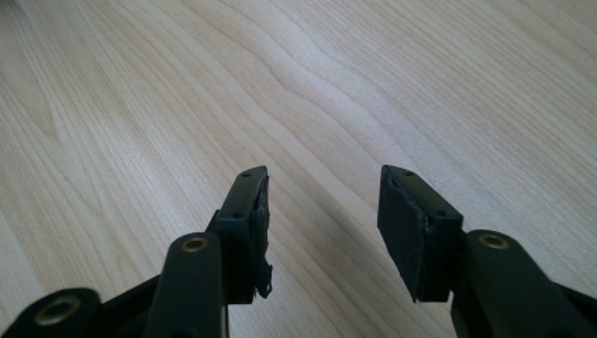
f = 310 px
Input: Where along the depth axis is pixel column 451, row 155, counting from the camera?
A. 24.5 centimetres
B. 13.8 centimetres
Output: B
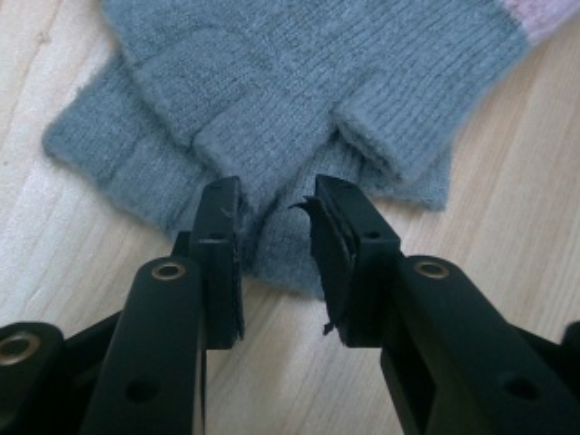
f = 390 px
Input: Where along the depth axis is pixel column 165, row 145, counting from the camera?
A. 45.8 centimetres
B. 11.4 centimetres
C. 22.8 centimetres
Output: B
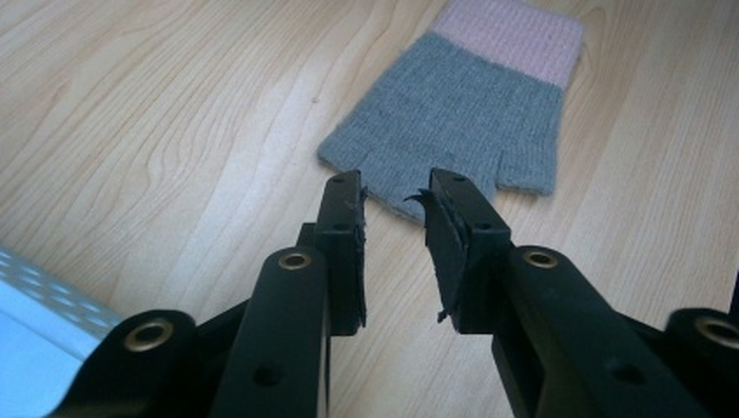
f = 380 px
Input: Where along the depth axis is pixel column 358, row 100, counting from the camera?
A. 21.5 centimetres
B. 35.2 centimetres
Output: A
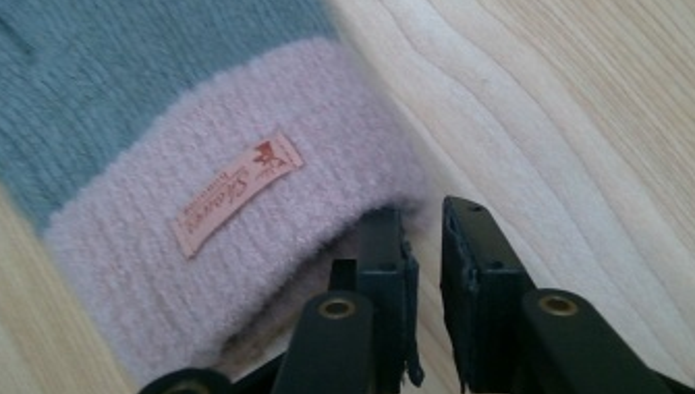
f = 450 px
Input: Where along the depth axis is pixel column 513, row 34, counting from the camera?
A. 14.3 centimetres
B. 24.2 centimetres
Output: A
